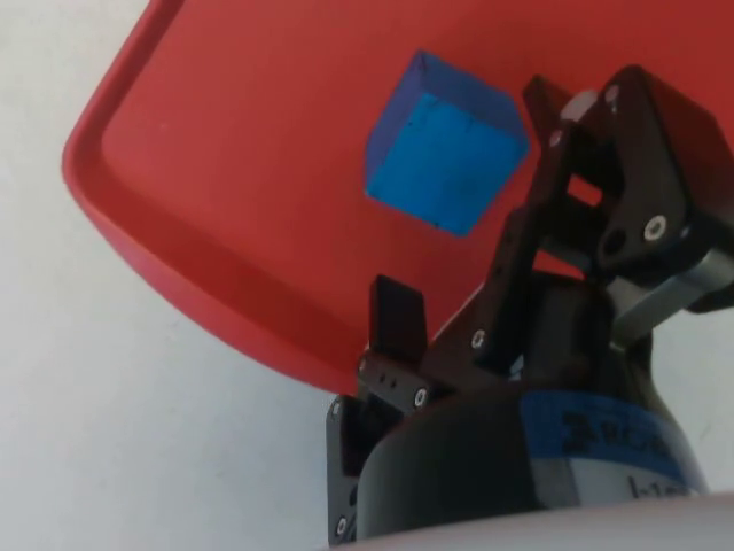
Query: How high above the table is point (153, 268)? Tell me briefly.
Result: Its height is 0.026 meters.
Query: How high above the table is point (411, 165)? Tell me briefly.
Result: It's 0.051 meters up.
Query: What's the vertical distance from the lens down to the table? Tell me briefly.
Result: The camera is at 0.302 meters.
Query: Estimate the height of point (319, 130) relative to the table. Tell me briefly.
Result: It's 0.000 meters up.
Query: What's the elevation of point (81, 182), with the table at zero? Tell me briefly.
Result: It's 0.015 meters up.
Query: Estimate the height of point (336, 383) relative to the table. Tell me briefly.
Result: It's 0.029 meters up.
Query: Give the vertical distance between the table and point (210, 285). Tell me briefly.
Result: It's 0.023 meters up.
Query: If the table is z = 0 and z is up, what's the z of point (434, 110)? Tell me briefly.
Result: Its height is 0.052 meters.
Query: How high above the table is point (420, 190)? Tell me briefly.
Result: It's 0.051 meters up.
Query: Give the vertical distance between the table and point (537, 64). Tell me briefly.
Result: It's 0.000 meters up.
